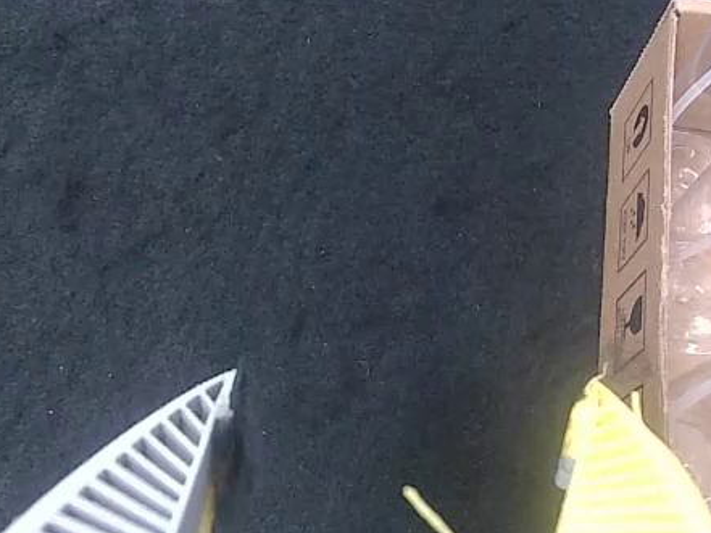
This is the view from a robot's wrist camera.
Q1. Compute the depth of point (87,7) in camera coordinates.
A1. 10.8 in

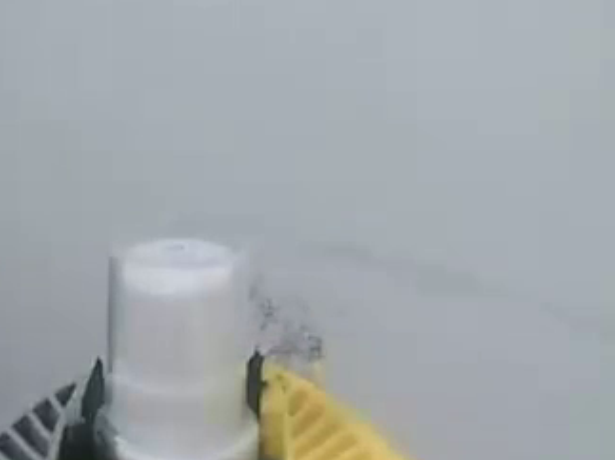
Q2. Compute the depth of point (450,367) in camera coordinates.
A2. 26.1 in

